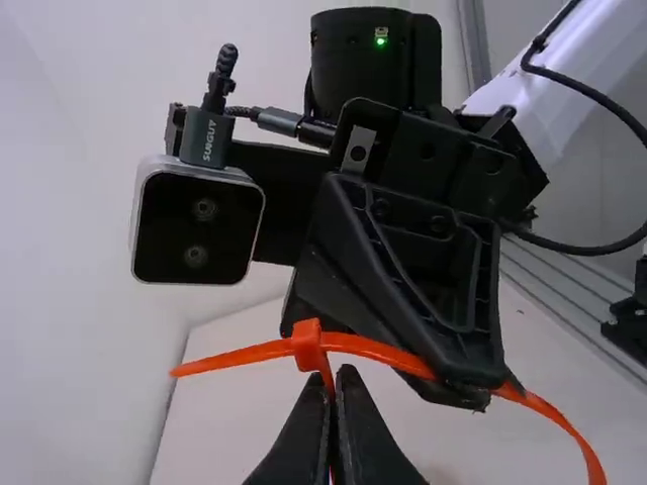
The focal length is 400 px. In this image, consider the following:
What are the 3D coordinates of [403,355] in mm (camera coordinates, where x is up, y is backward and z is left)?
(-24, -87, -16)

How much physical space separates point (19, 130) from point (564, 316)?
2.955 feet

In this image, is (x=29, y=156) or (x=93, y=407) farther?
(x=29, y=156)

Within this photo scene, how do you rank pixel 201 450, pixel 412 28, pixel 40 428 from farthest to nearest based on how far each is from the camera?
pixel 201 450 → pixel 40 428 → pixel 412 28

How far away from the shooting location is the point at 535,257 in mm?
744

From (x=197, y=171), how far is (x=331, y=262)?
0.055 metres

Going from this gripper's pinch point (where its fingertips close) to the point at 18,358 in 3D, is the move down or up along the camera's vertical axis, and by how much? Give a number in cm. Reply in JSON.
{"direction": "down", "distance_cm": 9.8}

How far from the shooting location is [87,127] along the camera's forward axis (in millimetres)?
764

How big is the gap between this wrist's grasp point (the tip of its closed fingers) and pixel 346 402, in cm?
2.2

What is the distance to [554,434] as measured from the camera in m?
0.468

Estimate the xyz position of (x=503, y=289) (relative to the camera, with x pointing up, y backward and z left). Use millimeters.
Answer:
(-81, -738, -322)

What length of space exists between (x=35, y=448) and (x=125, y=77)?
2.062 feet

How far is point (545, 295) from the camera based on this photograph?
0.658 m

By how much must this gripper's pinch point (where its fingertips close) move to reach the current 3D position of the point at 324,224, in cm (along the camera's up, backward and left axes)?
(4.2, -3.9, 0.3)

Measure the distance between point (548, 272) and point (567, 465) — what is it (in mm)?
350

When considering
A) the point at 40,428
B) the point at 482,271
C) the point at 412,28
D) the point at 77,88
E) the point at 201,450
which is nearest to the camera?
the point at 482,271

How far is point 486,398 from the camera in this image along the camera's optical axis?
0.084 meters

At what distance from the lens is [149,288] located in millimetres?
847

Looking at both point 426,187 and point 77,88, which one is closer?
point 426,187

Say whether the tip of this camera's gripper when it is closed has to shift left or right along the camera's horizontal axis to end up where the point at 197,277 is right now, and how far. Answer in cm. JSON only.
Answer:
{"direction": "left", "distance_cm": 4.9}

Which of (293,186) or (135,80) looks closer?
(293,186)

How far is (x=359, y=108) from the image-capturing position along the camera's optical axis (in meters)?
0.145

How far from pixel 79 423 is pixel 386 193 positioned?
575 mm

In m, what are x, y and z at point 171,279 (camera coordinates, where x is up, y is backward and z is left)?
(-0.012, -0.140, 0.057)

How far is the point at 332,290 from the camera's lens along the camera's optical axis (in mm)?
124

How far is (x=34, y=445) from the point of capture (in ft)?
1.446

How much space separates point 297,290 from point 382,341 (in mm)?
56
